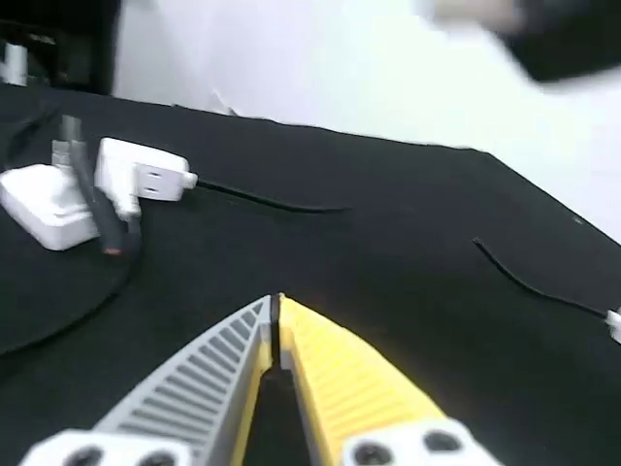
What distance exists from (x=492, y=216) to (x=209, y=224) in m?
0.331

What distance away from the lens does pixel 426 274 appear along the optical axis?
0.339 metres

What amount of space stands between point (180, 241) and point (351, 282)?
4.51 inches

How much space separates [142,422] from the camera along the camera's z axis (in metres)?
0.084

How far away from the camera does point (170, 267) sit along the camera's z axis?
0.247 metres

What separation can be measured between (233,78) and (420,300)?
1.341 metres

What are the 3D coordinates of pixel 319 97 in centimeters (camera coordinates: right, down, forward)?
(5.0, -34.0, 114.7)

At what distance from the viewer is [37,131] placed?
307mm

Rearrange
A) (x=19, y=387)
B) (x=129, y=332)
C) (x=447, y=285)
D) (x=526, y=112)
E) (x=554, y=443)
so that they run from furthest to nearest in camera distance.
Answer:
(x=526, y=112)
(x=447, y=285)
(x=554, y=443)
(x=129, y=332)
(x=19, y=387)

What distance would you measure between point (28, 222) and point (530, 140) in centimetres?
70.0

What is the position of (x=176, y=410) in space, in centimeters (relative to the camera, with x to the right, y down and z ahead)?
(-2.5, 3.6, 8.7)

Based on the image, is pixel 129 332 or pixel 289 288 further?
pixel 289 288

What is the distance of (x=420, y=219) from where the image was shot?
41.2 centimetres

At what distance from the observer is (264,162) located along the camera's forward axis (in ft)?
1.287

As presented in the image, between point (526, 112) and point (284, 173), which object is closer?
point (284, 173)

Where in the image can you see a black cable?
[261, 199]

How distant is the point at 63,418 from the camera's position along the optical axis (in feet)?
0.546

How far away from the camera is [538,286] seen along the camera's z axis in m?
0.386
